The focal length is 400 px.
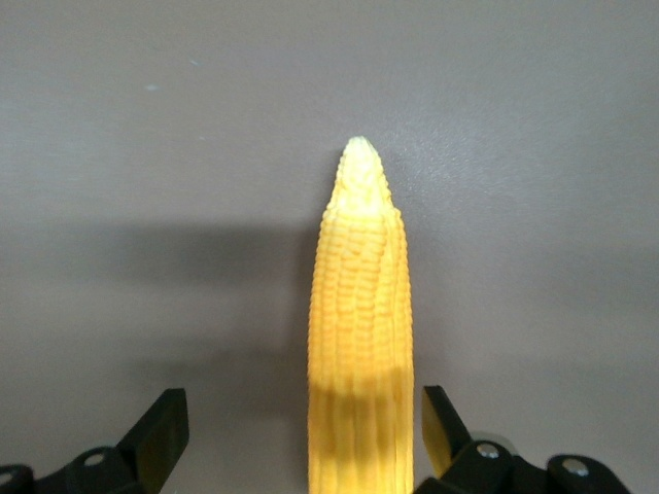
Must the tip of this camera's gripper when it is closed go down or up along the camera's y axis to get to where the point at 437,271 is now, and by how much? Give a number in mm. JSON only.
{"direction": "up", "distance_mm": 49}

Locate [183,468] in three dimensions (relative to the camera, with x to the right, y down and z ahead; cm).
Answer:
(-7.9, 11.8, 21.2)

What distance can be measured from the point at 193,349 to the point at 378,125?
0.481ft

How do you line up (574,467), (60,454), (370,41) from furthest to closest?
(60,454) → (370,41) → (574,467)

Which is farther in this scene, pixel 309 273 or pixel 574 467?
pixel 309 273

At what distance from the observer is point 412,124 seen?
191mm

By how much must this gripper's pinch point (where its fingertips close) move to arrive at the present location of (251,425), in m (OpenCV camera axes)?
(-0.031, 0.033, 0.045)

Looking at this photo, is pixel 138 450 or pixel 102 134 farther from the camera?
pixel 102 134

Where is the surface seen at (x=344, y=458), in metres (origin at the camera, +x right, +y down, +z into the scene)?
(0.005, 0.080, 0.151)

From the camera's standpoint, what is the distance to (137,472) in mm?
111

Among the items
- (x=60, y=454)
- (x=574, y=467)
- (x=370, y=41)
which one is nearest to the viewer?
(x=574, y=467)

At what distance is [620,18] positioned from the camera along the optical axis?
0.605 ft

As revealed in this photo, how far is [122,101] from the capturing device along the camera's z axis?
0.636 feet

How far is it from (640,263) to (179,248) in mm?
230

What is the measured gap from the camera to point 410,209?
0.20m

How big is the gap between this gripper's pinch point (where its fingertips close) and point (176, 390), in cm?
5.0

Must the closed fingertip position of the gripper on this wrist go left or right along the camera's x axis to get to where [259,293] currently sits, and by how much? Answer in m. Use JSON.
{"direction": "left", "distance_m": 0.025}

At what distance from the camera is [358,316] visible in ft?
0.48

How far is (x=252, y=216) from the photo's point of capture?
0.20 meters

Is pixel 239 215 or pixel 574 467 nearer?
pixel 574 467

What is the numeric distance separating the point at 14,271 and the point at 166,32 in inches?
5.66

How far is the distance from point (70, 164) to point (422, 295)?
0.19 metres

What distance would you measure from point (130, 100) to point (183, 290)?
9.7 centimetres

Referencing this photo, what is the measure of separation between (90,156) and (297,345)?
0.460 ft

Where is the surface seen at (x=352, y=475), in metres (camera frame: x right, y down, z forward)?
(0.008, 0.087, 0.151)

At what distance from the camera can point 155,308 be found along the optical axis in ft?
0.67

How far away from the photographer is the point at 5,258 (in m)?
0.20
